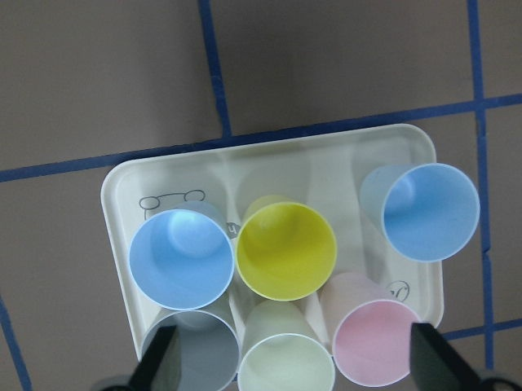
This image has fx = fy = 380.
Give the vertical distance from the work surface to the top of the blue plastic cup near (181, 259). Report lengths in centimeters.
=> 8.5
